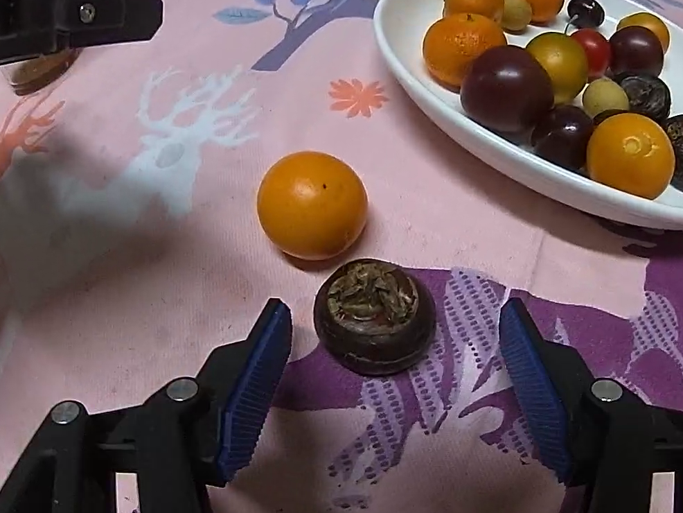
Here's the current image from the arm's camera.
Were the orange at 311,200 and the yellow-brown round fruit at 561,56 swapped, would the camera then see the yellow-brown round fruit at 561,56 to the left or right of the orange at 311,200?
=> left
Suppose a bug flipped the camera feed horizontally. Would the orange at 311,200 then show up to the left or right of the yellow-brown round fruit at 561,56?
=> right
